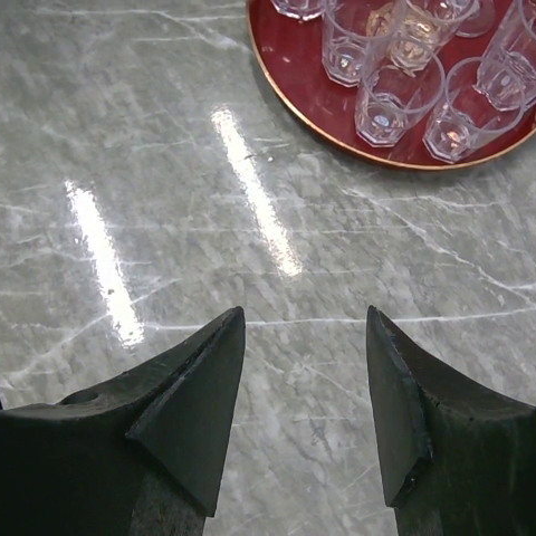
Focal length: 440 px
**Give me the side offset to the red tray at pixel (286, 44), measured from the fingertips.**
That's 27 mm to the left.

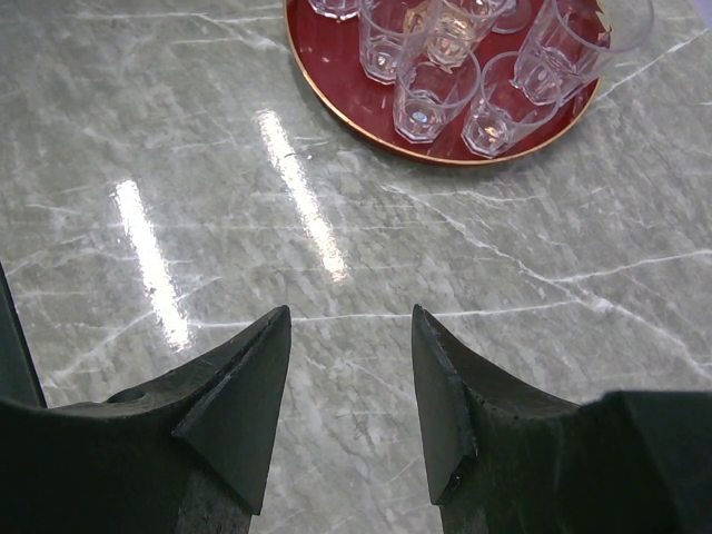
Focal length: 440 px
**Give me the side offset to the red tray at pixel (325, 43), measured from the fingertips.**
That's 33 mm to the left.

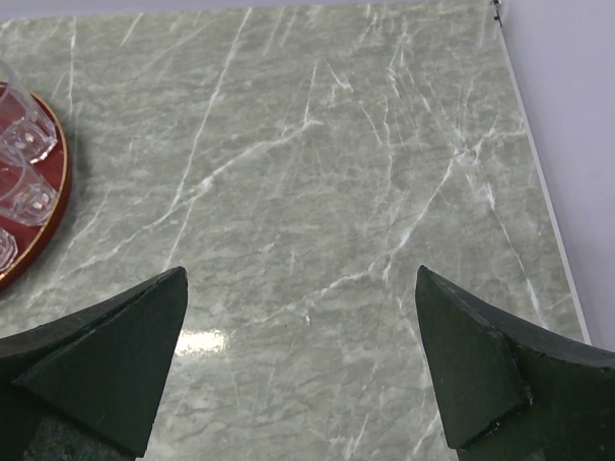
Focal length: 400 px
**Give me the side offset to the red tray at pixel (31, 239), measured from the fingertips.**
That's 291 mm to the left.

